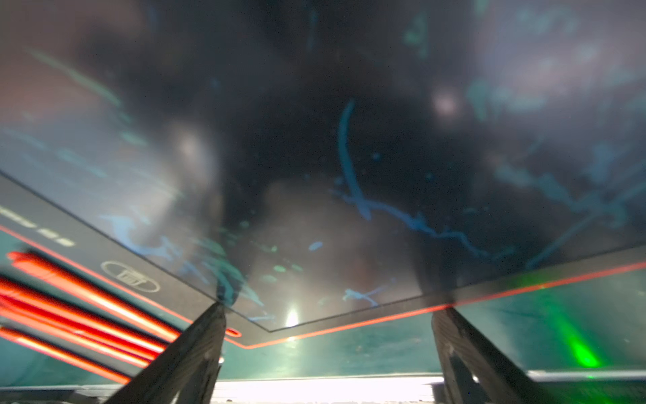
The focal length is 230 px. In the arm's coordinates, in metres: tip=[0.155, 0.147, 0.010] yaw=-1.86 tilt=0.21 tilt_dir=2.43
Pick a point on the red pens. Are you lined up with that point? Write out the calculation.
Red pens: pixel (87, 294)
Spot straight below the gripper: (325, 307)
Gap right in the picture ≈ -0.108 m
Gap up in the picture ≈ -0.001 m
Picture right, in the arm's axes = (cos(yaw), sin(yaw)) = (cos(-1.86), sin(-1.86)) = (-0.285, -0.958)
Picture up, in the arm's axes = (-sin(yaw), cos(yaw)) = (0.958, -0.285)
Move = gap right × picture right + gap up × picture up = -0.108 × (-0.285, -0.958) + (-0.001) × (0.958, -0.285) = (0.030, 0.104) m
Target = tip + move = (0.155, 0.147) + (0.030, 0.104) = (0.185, 0.251) m
Distance to move = √(0.030² + 0.104²) = 0.108 m
Lined up (within 0.02 m)? 0.108 ≥ 0.02, so no
